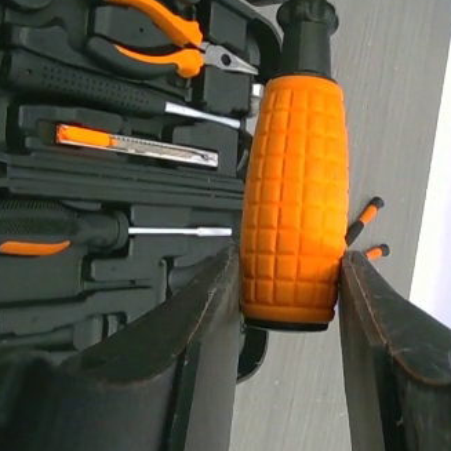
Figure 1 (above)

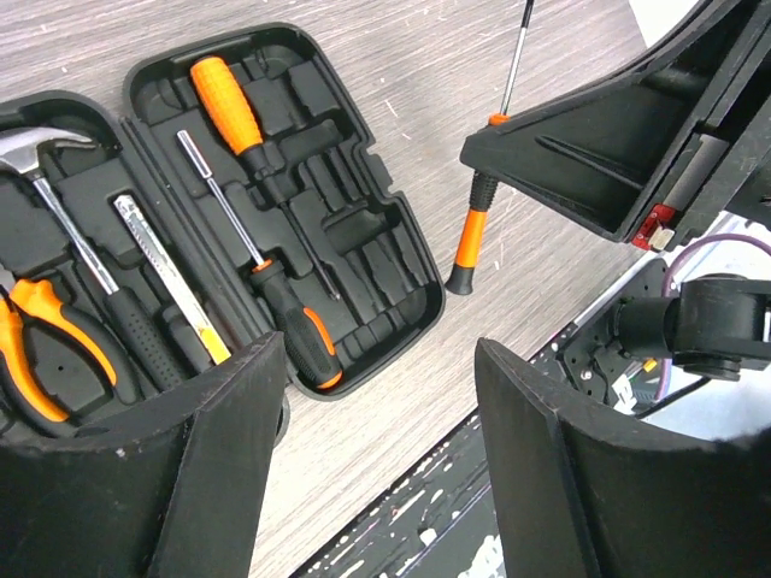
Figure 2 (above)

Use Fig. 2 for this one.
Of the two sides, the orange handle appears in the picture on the left.
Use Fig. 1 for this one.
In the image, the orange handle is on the right.
